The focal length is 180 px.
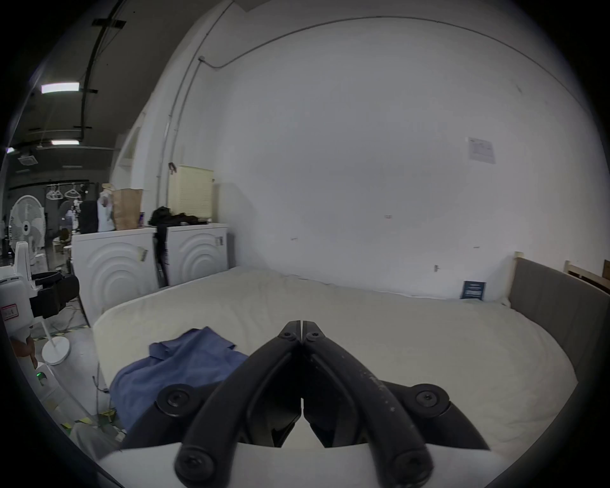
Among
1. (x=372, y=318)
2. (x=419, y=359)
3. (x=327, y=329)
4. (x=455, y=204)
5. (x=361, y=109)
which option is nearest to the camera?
(x=419, y=359)

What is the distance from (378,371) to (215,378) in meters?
0.44

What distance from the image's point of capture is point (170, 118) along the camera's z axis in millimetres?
1340

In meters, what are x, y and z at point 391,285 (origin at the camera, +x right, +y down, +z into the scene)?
(0.544, 0.256, 1.043)

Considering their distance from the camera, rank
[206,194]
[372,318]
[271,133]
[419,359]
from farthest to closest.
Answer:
1. [206,194]
2. [271,133]
3. [372,318]
4. [419,359]

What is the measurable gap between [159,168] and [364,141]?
2.01 m

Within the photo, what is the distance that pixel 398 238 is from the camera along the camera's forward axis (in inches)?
39.45

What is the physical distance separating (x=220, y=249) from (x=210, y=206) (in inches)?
17.47

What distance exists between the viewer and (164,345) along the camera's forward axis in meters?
0.38

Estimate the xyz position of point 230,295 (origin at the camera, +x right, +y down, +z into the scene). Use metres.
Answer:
(-0.379, 0.258, 0.843)

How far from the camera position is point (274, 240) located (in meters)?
1.39

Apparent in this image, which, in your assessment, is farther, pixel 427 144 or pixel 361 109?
pixel 361 109

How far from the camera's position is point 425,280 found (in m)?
0.94

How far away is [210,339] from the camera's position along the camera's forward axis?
1.587 feet

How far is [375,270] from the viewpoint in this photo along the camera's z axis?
1082 millimetres

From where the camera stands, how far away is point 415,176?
916 mm

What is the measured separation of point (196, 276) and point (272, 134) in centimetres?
127.8

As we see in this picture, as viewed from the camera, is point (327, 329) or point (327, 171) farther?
point (327, 171)

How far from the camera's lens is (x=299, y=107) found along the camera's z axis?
3.848 ft

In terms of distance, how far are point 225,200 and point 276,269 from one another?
84.3 centimetres

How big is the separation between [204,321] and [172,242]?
2.281 feet

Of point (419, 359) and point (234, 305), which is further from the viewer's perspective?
point (234, 305)

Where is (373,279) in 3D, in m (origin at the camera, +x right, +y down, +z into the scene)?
(0.437, 0.222, 1.092)
